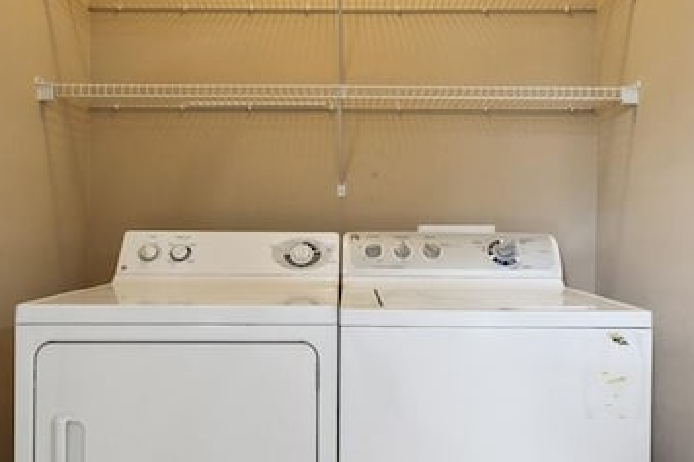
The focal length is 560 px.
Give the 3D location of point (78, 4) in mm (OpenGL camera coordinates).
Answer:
(-976, 824, -2038)

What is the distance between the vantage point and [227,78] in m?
2.11

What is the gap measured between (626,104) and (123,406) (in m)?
1.68

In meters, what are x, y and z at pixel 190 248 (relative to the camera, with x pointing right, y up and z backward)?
(-0.50, -0.06, -1.79)

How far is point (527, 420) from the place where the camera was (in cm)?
118

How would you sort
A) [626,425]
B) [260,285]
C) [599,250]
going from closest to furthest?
[626,425] < [260,285] < [599,250]

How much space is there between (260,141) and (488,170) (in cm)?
86

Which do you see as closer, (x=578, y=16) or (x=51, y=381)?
(x=51, y=381)

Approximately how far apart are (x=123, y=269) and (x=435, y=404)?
109 centimetres

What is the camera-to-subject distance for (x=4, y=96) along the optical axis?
5.27 ft

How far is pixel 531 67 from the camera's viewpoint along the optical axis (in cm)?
209

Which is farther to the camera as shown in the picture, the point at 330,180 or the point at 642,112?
the point at 330,180

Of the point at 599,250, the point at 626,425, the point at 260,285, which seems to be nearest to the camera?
the point at 626,425

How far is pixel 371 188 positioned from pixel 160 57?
94 centimetres

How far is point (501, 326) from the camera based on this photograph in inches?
47.0

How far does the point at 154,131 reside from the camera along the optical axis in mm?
2101

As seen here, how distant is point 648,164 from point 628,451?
0.87m

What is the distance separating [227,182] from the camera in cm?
210

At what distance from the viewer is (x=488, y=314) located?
1.20 metres

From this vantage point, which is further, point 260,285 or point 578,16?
point 578,16

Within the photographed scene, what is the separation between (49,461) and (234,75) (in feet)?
4.69

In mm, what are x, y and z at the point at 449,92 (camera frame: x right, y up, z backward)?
(380, 514, -2059)

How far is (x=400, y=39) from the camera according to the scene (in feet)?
6.85
